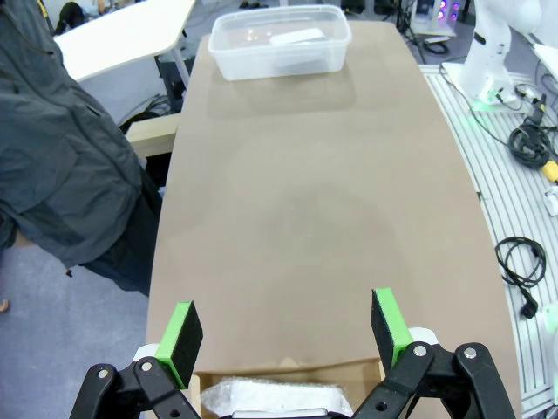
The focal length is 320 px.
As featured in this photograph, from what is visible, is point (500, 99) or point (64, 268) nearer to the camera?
point (500, 99)

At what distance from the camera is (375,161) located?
577mm

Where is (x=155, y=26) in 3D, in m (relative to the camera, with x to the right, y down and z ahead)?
(-0.464, -0.690, 0.957)

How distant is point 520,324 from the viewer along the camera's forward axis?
516 mm

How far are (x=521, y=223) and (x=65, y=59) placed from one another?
166.6 centimetres

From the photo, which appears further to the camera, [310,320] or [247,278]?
[247,278]

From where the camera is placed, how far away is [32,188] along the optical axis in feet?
1.457

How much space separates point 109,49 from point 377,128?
0.992 m

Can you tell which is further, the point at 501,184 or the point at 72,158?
the point at 501,184

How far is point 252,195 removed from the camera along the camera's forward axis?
0.563 meters

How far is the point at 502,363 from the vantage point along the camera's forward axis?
0.375 m

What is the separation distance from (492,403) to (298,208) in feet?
1.589

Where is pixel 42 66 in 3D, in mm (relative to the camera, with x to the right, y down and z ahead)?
(-432, -267, 408)

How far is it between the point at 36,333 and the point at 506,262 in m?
2.139

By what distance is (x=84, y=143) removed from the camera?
0.529 meters

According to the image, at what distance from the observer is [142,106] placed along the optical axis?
210.5 cm

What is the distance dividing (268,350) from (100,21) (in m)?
1.561

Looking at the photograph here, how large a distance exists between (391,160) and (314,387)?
0.424 metres

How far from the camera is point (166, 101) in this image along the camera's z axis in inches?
81.46

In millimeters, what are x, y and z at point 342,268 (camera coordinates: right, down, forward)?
(94, 83, 485)

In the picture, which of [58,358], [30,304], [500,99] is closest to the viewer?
[500,99]

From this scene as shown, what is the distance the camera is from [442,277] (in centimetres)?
45.9

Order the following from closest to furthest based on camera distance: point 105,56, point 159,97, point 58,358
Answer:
point 105,56 < point 58,358 < point 159,97
